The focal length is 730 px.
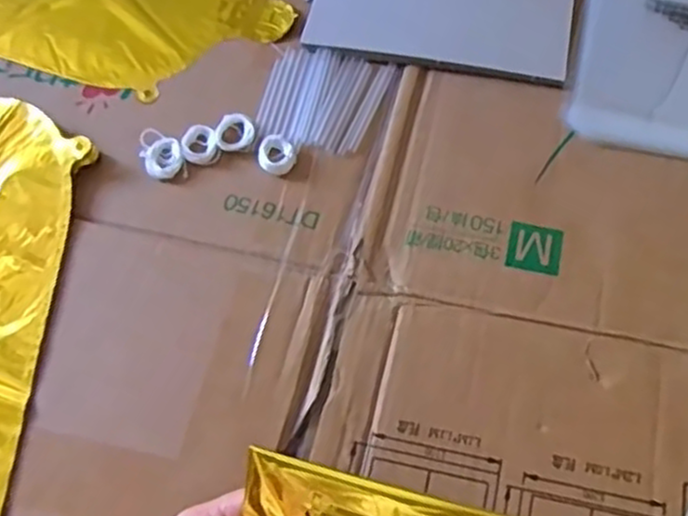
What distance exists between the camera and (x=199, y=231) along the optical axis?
1.569 ft

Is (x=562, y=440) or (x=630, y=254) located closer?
(x=562, y=440)

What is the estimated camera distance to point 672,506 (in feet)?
1.26

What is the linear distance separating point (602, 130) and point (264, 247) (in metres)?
0.24

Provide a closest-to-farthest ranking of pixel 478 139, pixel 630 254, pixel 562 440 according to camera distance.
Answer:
pixel 562 440 < pixel 630 254 < pixel 478 139

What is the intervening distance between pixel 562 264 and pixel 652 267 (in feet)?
0.18

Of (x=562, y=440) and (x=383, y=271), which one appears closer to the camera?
(x=562, y=440)

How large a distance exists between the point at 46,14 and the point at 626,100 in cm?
44.4

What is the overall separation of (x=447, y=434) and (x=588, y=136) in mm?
228

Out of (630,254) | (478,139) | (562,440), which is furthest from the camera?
(478,139)

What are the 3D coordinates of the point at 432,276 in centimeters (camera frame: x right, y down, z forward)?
(5.6, 1.2, 45.4)

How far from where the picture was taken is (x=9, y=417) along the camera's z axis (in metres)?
0.43

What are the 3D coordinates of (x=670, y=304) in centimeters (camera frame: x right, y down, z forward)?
(19.8, 2.8, 43.1)

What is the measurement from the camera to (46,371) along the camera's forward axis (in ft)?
1.47

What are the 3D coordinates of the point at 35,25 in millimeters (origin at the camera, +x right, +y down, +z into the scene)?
(-237, -180, 576)

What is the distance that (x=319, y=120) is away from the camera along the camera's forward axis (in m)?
0.51

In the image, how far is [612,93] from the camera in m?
0.51

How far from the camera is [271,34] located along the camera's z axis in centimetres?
55.3

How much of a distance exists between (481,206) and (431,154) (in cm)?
5.2

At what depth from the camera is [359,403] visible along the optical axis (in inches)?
16.70

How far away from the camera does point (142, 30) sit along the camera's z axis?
0.57m

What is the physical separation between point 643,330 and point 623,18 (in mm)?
248
